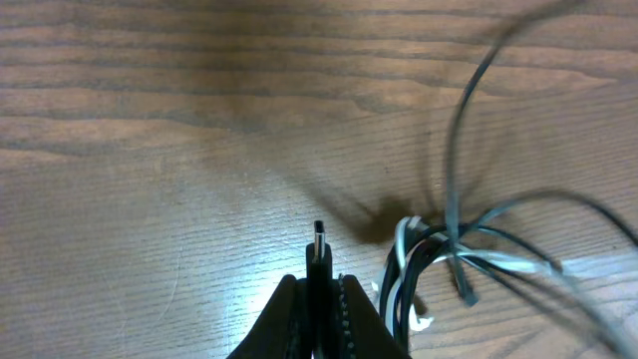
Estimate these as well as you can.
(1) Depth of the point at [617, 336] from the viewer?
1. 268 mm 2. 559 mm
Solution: 1
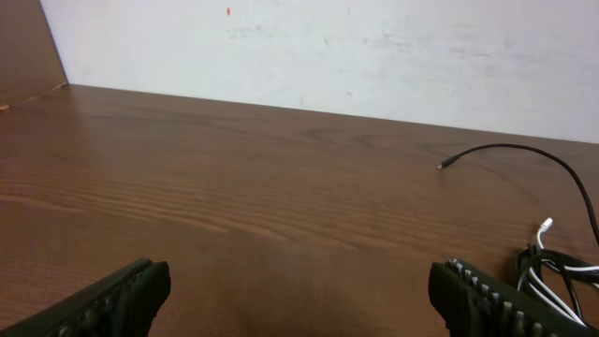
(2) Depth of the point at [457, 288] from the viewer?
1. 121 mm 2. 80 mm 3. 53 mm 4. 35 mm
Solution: 2
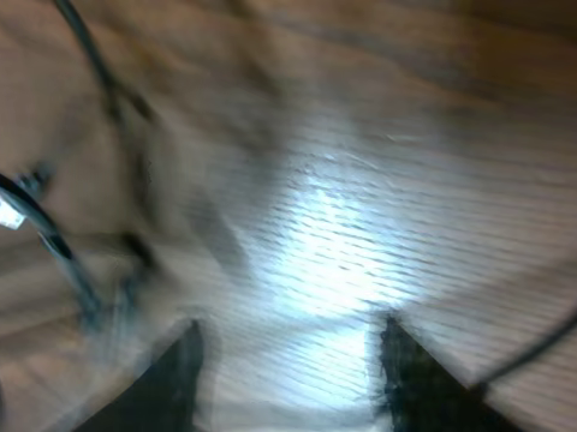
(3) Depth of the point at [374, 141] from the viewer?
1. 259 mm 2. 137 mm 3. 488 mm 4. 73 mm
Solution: 2
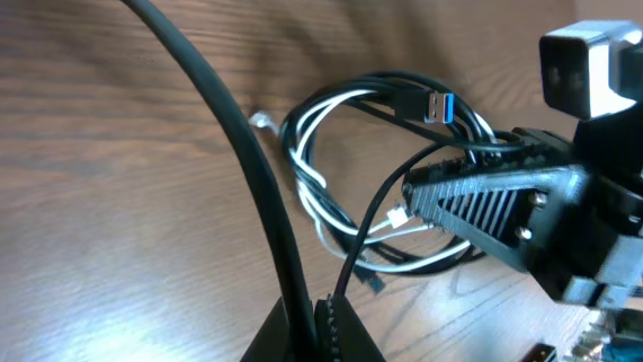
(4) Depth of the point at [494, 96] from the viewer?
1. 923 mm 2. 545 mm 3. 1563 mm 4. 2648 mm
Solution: 2
